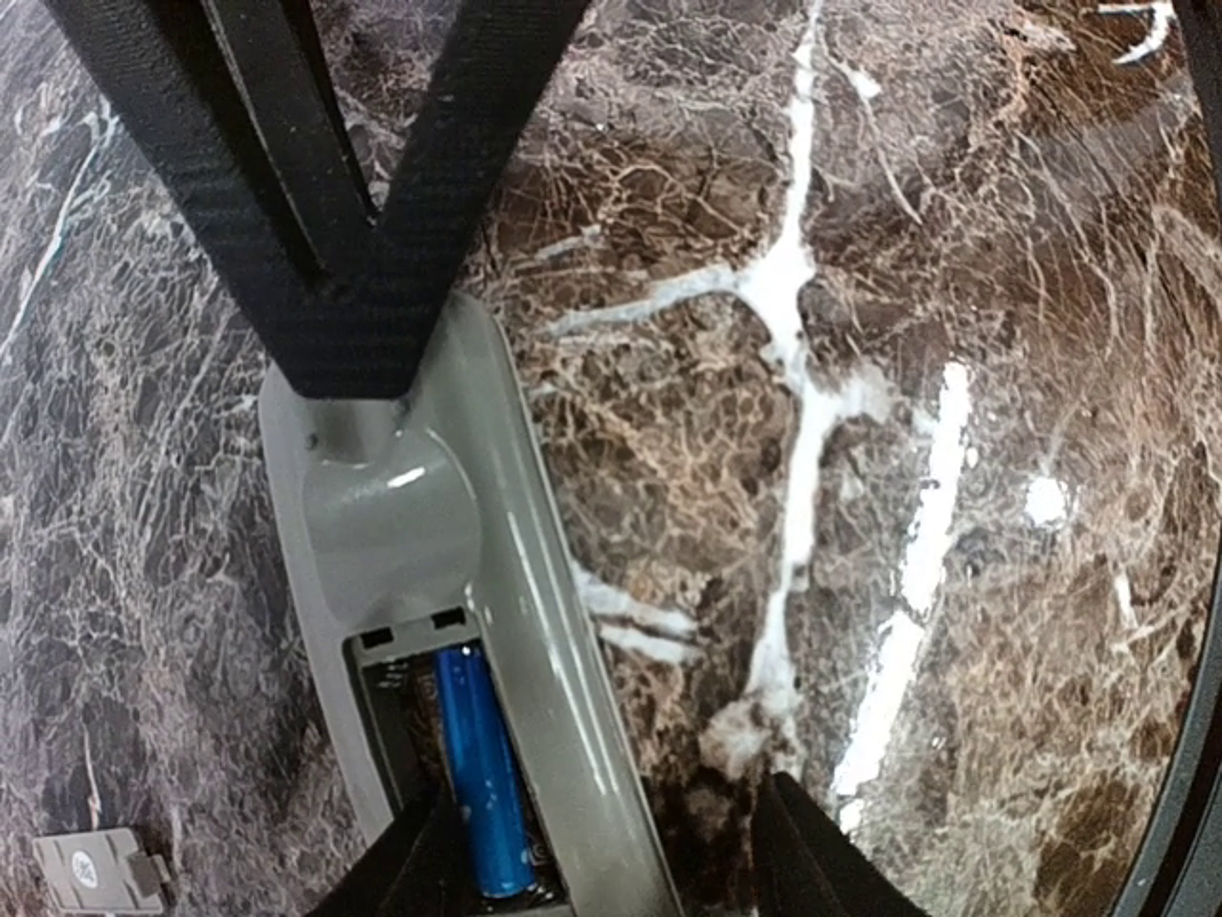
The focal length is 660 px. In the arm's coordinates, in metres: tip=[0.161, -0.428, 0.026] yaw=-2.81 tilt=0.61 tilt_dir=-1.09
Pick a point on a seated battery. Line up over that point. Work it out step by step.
Seated battery: pixel (480, 774)
Where the gripper would land: (610, 808)
Gap right in the image ≈ -0.019 m
Gap up in the image ≈ 0.006 m
Image right, in the arm's axes = (cos(yaw), sin(yaw)) = (cos(-2.81), sin(-2.81)) = (-0.946, -0.326)
Image up, in the arm's axes = (-sin(yaw), cos(yaw)) = (0.326, -0.946)
Move = gap right × image right + gap up × image up = -0.019 × (-0.946, -0.326) + 0.006 × (0.326, -0.946) = (0.020, 0.001) m
Goal = tip + move = (0.161, -0.428) + (0.020, 0.001) = (0.181, -0.427) m
Length of the move = √(0.020² + 0.001²) = 0.02002 m
Already lined up (within 0.02 m)? 0.02002 ≥ 0.02, so no
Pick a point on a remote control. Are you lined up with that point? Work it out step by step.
Remote control: pixel (384, 518)
Where the gripper would land: (610, 808)
Gap right in the image ≈ -0.033 m
Gap up in the image ≈ 0.045 m
Image right, in the arm's axes = (cos(yaw), sin(yaw)) = (cos(-2.81), sin(-2.81)) = (-0.946, -0.326)
Image up, in the arm's axes = (-sin(yaw), cos(yaw)) = (0.326, -0.946)
Move = gap right × image right + gap up × image up = -0.033 × (-0.946, -0.326) + 0.045 × (0.326, -0.946) = (0.046, -0.032) m
Goal = tip + move = (0.161, -0.428) + (0.046, -0.032) = (0.207, -0.460) m
Length of the move = √(0.046² + (-0.032)²) = 0.056 m
Lined up (within 0.02 m)? 0.056 ≥ 0.02, so no
